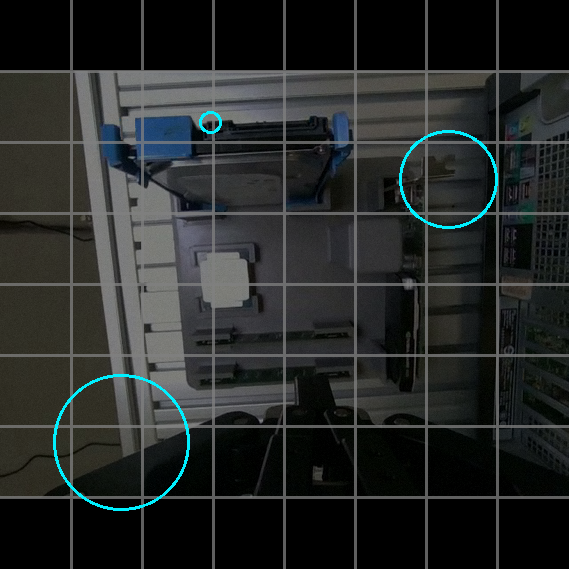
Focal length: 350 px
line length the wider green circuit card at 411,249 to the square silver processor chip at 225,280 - 0.157 m.
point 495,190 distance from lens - 0.309 m.
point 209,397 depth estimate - 0.350 m.
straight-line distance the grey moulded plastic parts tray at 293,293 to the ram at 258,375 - 0.083 m.
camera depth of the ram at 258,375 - 0.326 m.
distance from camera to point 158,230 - 0.328 m.
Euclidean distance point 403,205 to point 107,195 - 0.265 m.
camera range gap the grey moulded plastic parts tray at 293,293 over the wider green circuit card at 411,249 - 0.074 m.
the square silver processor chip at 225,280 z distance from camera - 0.312 m.
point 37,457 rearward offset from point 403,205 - 0.982 m.
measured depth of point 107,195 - 0.326 m.
